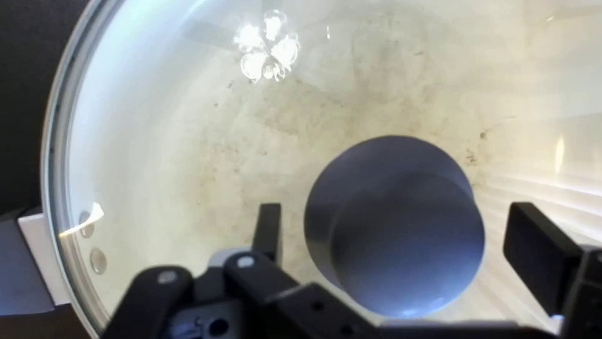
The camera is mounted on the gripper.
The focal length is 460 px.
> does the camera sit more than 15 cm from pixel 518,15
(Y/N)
Y
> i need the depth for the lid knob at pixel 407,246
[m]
I'd estimate 0.152 m.
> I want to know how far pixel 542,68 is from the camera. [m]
It's about 0.241 m away.
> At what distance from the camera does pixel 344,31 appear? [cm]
That's 24.8 cm.
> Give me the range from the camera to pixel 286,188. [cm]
26.4 cm from the camera.
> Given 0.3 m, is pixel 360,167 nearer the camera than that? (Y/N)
Y
